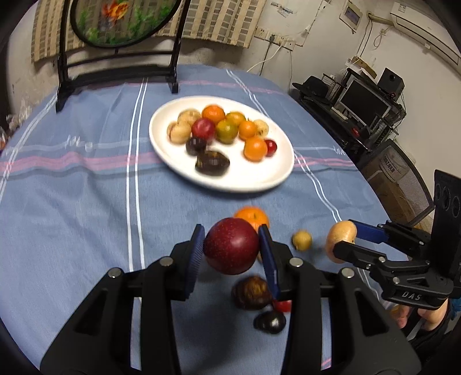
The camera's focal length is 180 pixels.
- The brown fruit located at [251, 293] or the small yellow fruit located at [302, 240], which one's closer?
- The brown fruit is closest.
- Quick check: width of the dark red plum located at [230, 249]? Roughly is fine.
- Probably around 4 centimeters.
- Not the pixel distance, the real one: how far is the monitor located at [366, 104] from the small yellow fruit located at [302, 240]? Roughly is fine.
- Best guess: 146 centimeters.
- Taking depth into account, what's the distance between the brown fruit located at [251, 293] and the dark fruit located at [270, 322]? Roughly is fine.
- Roughly 4 centimeters in a straight line.
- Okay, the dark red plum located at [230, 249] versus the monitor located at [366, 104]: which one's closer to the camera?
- The nearer one is the dark red plum.
